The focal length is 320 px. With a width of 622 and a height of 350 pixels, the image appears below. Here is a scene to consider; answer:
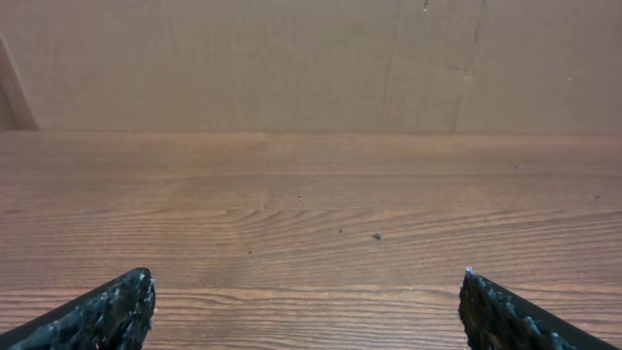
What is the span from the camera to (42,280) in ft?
0.991

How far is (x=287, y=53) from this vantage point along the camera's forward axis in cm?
55.9

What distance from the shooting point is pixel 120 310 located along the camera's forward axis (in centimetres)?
7.8

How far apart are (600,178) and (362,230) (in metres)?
0.412

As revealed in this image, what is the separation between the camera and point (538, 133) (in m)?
0.638

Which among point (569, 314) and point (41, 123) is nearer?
point (569, 314)

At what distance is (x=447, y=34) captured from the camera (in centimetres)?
54.8

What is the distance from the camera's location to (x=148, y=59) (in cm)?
56.0

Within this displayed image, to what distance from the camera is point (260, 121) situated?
2.025 ft

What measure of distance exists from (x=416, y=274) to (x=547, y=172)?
1.134 ft

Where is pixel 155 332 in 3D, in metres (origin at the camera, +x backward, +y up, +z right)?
(-0.259, -0.129, -0.129)

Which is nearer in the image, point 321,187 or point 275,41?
point 321,187

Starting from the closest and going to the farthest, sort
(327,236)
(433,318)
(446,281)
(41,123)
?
(433,318), (446,281), (327,236), (41,123)

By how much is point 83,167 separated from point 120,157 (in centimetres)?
5.4

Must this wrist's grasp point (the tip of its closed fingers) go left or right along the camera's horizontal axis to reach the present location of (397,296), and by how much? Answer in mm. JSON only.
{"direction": "right", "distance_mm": 81}

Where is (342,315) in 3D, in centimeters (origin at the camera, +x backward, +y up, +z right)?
(-27.5, -12.2, 2.7)

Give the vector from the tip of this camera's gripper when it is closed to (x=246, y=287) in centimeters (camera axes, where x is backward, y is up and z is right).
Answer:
(-20.4, -7.2, -6.1)

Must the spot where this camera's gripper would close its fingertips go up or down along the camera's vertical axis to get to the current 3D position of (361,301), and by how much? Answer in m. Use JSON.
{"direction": "down", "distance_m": 0.081}

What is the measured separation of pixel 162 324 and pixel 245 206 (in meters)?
0.173

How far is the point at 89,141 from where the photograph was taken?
0.575m

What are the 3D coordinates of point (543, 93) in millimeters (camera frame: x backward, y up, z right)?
(-601, 157, 445)

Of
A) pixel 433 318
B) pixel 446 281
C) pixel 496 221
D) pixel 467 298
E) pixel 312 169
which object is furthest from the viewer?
pixel 312 169

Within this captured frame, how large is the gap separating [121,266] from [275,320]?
17.1 cm

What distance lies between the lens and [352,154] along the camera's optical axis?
54.8cm

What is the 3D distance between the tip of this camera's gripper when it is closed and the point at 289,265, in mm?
236

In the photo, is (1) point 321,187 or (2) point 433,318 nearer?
(2) point 433,318

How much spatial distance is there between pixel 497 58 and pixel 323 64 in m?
0.317
